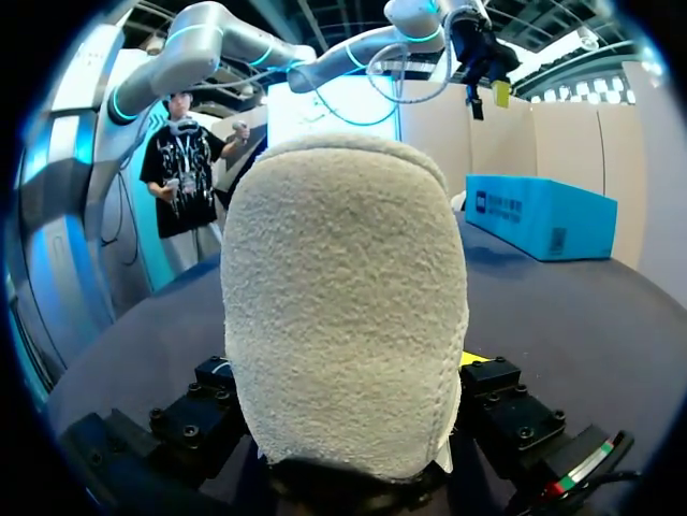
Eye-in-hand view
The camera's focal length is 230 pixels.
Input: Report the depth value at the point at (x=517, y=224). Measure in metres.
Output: 0.360 metres.
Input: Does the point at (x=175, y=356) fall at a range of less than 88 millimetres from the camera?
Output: No.
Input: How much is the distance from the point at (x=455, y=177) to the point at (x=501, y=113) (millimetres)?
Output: 886 millimetres.
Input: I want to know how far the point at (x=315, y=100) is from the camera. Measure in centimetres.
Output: 143.3 centimetres.
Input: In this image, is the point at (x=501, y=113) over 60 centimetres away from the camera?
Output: Yes.
